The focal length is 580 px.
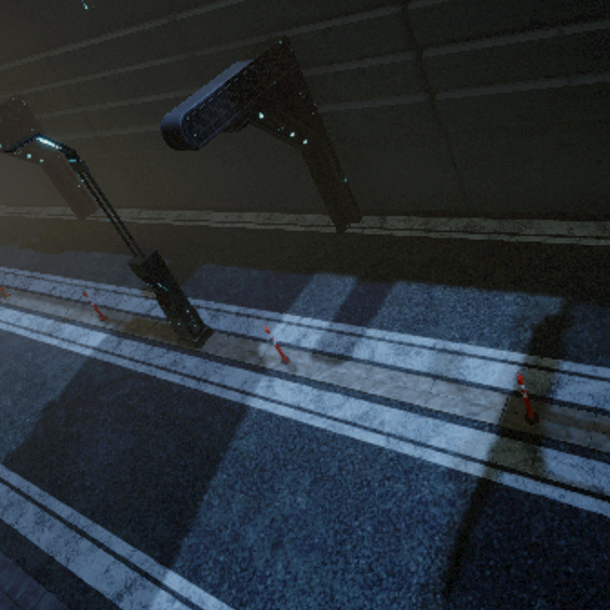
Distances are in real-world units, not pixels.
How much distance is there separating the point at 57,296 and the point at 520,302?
13.6m

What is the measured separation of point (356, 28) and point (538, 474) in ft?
27.2

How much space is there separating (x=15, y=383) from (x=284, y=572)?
9525 mm

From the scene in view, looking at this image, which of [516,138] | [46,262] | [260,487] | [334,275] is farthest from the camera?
[46,262]

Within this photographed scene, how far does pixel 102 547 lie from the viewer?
10449mm

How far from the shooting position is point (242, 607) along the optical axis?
28.7 ft

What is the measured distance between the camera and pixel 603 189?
10696mm

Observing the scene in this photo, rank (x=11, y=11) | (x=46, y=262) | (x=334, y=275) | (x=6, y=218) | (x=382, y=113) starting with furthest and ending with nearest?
(x=6, y=218)
(x=46, y=262)
(x=11, y=11)
(x=334, y=275)
(x=382, y=113)

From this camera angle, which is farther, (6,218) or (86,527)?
(6,218)

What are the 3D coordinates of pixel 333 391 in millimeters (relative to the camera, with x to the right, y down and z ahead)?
(521, 1456, 10842)

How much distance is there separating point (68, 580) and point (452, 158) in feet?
33.7

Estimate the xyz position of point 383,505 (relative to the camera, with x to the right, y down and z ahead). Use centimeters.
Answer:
(114, 275, 888)

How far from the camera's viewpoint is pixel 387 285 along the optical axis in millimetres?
12257

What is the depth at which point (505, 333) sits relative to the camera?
1013cm

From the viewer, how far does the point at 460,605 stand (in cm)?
760

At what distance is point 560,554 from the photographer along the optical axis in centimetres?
750

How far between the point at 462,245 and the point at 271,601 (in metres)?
7.31

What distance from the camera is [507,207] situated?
40.1ft

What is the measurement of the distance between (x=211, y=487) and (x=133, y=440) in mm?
2412

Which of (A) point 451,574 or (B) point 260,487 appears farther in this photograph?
(B) point 260,487

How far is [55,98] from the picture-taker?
1824 centimetres

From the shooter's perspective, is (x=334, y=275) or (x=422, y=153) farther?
(x=334, y=275)

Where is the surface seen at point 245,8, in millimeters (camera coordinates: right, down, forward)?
(-1285, -6388, 11645)
